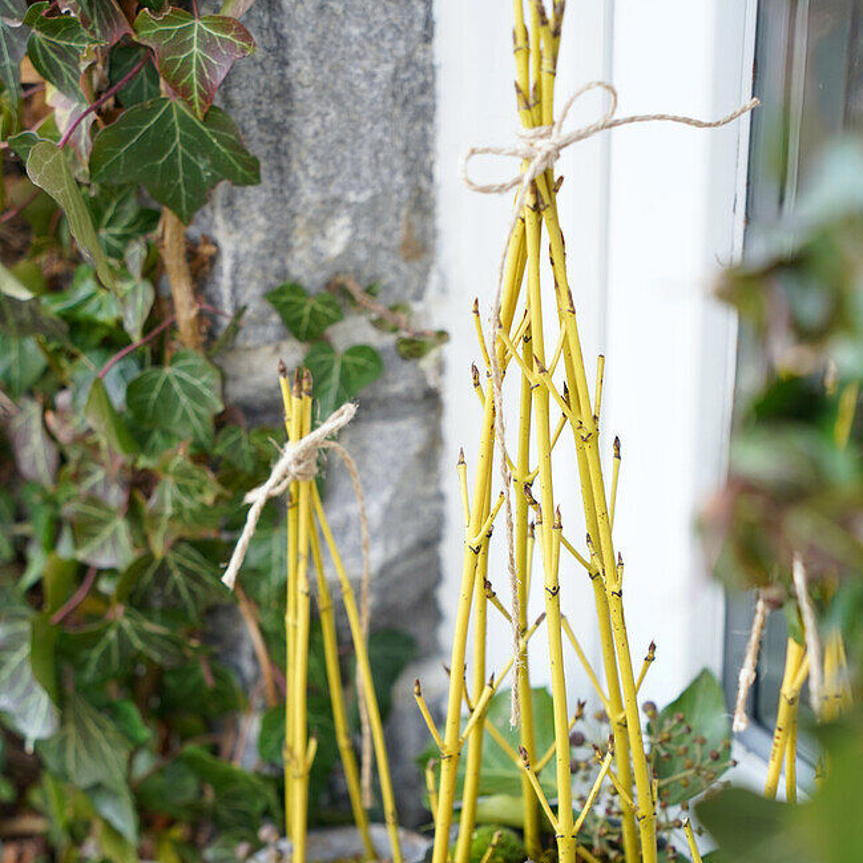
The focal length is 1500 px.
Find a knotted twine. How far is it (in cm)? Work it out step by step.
Pixel: (532, 168)
Opposite edges: (513, 725), (588, 80)
Span in the image = √((588 − 513)² + (725 − 80)²) = 649 px
Physical span ≈ 21.4 cm
Depth = focal length × physical span ÷ span in the image = 1500 × 21.4 ÷ 649 = 49.5 cm
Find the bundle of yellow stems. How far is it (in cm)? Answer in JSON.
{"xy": [541, 529], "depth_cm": 54.4}
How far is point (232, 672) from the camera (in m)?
0.829
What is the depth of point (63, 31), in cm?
63.0
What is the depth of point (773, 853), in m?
0.376
